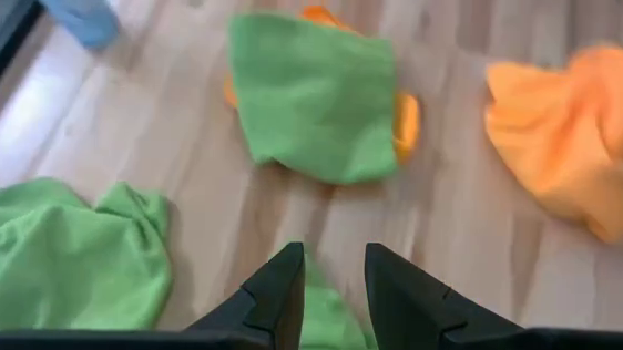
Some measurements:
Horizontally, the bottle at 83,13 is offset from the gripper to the left.
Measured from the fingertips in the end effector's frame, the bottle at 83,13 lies 251 millimeters to the left, 113 millimeters up and 331 millimeters forward.
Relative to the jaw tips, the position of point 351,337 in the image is lower.
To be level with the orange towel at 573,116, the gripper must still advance 227 millimeters.
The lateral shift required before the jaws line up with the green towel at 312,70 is 6 millimeters to the left.
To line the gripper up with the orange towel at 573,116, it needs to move 227 millimeters to the right.
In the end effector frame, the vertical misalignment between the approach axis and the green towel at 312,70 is 54 millimeters up.
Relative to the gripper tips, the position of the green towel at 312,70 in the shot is higher.
